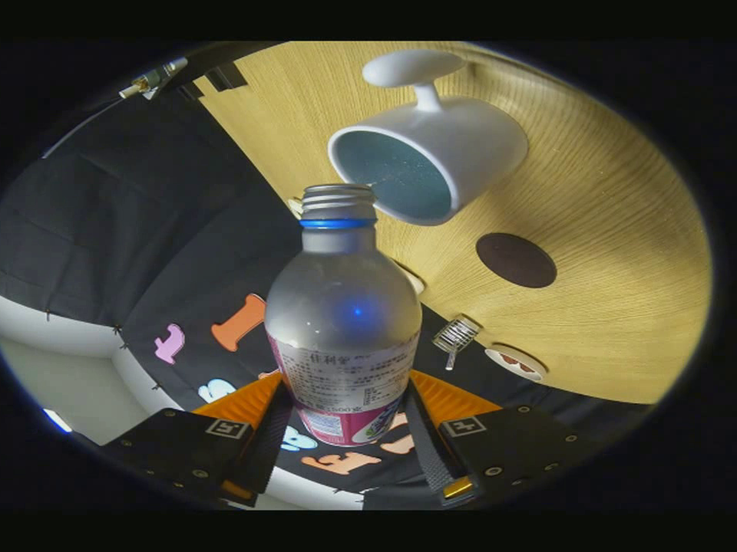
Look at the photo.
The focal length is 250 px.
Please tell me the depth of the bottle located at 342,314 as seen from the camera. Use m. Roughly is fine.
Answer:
Roughly 0.08 m
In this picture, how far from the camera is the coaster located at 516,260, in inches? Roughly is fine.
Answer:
Roughly 8 in
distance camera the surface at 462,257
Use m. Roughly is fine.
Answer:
Roughly 0.27 m
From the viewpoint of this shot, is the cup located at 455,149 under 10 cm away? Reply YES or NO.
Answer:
YES
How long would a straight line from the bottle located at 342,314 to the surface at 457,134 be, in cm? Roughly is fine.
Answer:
Roughly 9 cm
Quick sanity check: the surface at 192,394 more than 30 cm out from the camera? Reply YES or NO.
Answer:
YES
